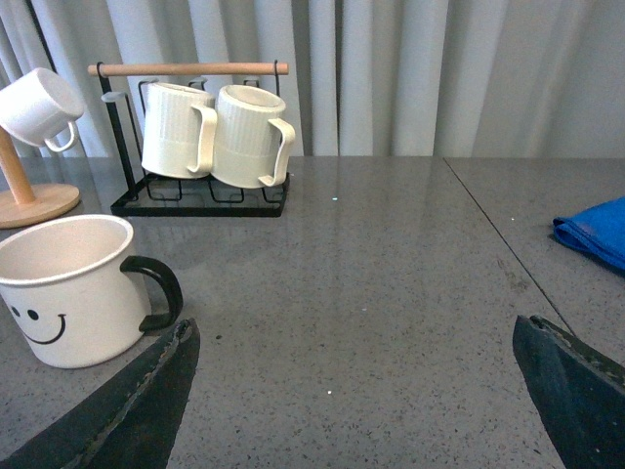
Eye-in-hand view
> between the surface at (386, 377) and the blue cloth at pixel (596, 234) which is further from camera
blue cloth at pixel (596, 234)
> What's the as-the-crow-flies distance from the blue cloth at pixel (596, 234) to the surface at (386, 377), in cm? Number only.
29.5
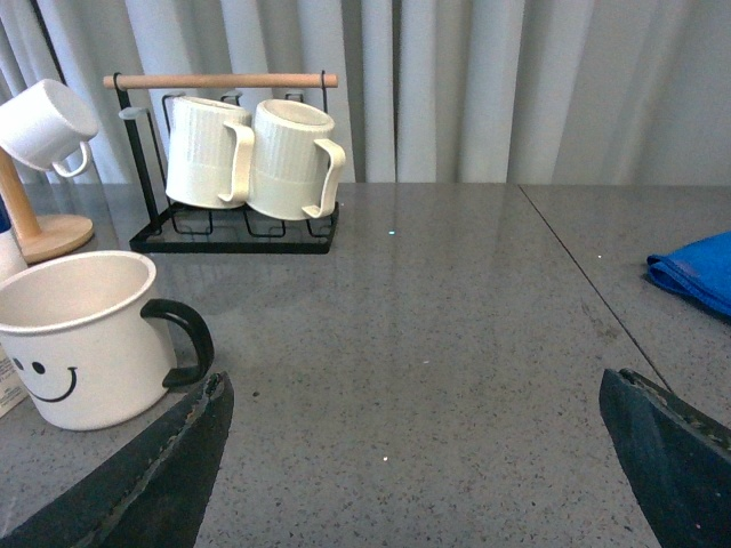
> between the cup at pixel (80, 336) and the blue cloth at pixel (697, 275) which is further from camera
blue cloth
> What's the as-the-crow-flies distance from the blue cloth at pixel (697, 275) to the cup at pixel (80, 336), in cm? Number only.
47.9
